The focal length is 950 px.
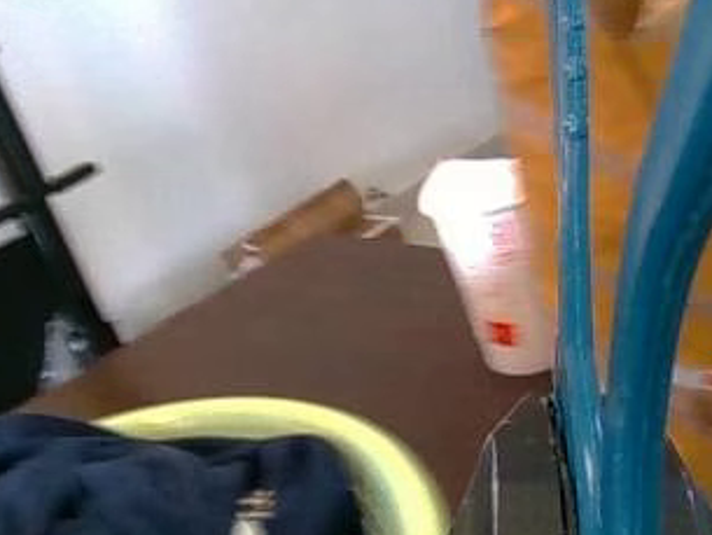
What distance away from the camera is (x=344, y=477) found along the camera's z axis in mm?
395

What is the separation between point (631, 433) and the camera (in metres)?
0.064

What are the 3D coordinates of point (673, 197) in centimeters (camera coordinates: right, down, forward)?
(1.9, -0.4, 5.6)

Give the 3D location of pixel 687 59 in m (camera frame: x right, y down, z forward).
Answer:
(0.020, -0.012, 0.054)

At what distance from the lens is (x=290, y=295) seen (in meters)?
0.827

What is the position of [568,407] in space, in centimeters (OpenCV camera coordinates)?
(2.0, 1.3, 8.8)

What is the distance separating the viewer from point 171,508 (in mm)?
386

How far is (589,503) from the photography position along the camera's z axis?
7.6 cm

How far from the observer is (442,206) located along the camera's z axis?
570 millimetres

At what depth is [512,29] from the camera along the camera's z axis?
30.5 cm

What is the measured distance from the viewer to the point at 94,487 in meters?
0.392

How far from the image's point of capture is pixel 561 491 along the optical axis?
8.2 cm
